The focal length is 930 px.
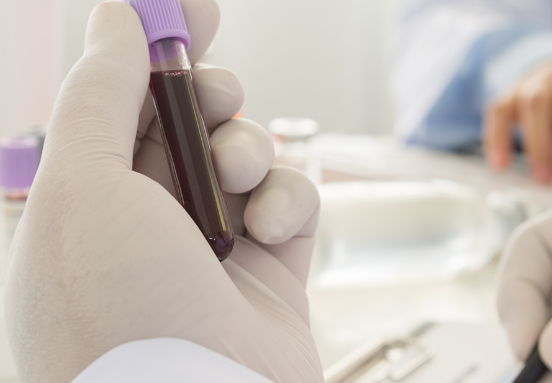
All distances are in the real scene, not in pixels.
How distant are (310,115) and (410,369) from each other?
1332mm

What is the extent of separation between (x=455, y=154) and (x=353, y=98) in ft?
2.98

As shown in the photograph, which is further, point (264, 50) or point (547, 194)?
point (264, 50)

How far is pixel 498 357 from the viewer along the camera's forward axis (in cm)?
49

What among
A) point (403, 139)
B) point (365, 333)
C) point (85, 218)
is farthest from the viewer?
point (403, 139)

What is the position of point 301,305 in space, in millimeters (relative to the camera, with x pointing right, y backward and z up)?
(9, -329, -41)

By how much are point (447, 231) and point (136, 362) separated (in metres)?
0.45

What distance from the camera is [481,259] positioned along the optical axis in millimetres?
657

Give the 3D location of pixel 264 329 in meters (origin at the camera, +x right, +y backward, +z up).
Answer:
(0.00, -0.28, -0.04)

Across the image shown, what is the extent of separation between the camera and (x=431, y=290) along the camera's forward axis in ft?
2.06

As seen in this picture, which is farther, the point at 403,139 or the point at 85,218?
the point at 403,139

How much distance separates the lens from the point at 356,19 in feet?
5.77

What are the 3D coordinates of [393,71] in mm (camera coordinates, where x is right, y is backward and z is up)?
(156, -1215, 159)

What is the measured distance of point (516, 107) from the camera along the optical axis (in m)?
0.84

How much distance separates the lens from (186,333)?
259 millimetres

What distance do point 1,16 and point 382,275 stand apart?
1.15 feet

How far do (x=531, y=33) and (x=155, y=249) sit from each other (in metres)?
0.80

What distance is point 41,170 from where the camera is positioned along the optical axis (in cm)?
28

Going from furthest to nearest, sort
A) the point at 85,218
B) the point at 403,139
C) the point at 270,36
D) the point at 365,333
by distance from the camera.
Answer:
the point at 270,36
the point at 403,139
the point at 365,333
the point at 85,218

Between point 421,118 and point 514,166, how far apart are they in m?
0.13

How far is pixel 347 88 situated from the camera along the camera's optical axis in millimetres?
1781

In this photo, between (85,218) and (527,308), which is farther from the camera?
(527,308)

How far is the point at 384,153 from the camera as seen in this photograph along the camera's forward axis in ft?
2.92
